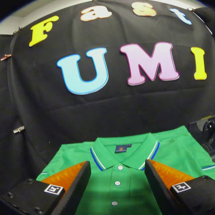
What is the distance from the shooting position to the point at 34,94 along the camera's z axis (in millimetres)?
684

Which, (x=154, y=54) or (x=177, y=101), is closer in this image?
(x=154, y=54)

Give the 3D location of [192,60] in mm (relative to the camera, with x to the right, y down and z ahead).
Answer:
(593, -412, 560)

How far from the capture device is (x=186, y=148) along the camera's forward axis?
0.570 feet

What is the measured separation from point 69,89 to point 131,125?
1.613 feet

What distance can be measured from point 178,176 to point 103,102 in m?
0.65

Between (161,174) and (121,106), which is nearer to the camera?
(161,174)

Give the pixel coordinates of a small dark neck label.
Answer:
(122, 148)

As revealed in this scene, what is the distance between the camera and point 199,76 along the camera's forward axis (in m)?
0.59

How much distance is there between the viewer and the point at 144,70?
63.5cm

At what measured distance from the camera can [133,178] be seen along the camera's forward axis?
15.0 centimetres

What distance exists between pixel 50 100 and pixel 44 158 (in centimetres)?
57.7

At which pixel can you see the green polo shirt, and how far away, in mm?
(121,179), 155 mm

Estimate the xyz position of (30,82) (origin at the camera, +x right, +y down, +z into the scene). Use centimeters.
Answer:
(-56.1, -21.8, 65.4)

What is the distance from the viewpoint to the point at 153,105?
694 millimetres

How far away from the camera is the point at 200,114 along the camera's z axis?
0.67m

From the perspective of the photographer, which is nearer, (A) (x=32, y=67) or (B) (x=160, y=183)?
(B) (x=160, y=183)

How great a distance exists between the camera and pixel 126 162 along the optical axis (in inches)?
7.34

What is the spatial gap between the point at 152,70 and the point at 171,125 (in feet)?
1.53
